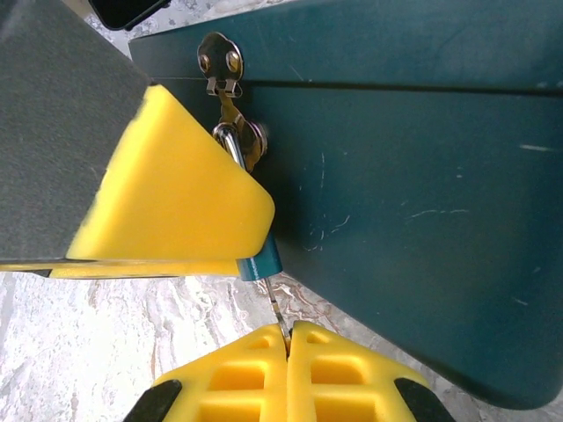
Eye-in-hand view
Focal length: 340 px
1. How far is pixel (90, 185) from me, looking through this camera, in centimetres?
Roughly 5.4 cm.
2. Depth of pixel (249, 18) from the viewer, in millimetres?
Roughly 78 mm.
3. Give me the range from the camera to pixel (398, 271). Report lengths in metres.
Roughly 0.079 m.
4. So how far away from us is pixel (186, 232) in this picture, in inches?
Roughly 2.7 in.
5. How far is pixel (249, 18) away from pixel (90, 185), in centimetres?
Roughly 5.2 cm.
